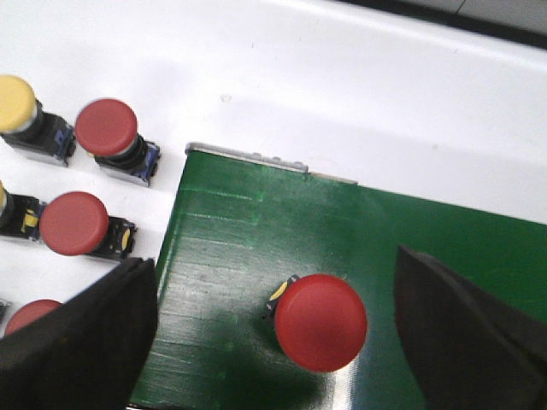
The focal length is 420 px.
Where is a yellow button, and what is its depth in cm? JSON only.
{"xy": [15, 102], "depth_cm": 26.1}
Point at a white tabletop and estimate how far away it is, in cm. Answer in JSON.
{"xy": [359, 95], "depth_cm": 36.3}
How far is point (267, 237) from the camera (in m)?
0.255
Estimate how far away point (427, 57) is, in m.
0.378
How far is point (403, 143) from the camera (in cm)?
35.1
